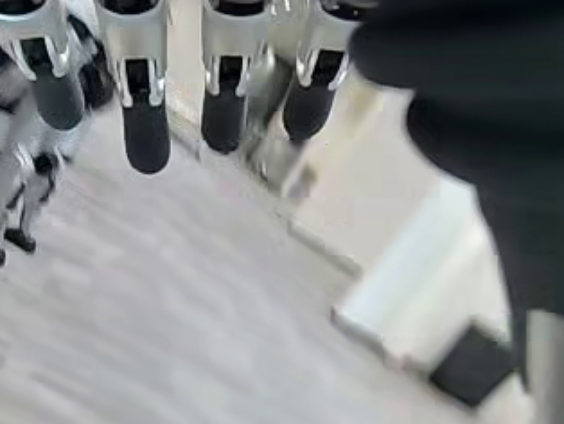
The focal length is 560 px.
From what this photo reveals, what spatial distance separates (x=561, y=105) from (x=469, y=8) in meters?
0.01

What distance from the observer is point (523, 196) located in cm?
7.3

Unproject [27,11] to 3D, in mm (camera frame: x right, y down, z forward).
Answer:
(-61, -48, 133)

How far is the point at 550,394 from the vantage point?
90 millimetres

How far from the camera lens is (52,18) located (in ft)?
0.46

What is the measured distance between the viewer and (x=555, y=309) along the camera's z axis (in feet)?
0.26

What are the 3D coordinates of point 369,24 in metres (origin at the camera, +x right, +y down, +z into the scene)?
(0.010, -0.023, 0.073)

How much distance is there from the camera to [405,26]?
6.9cm

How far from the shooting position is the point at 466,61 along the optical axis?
0.217 feet

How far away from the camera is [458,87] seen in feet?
0.22

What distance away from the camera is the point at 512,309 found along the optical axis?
0.09 m

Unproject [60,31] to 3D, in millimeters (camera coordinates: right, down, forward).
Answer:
(-59, -48, 149)

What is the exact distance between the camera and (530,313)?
3.31 inches
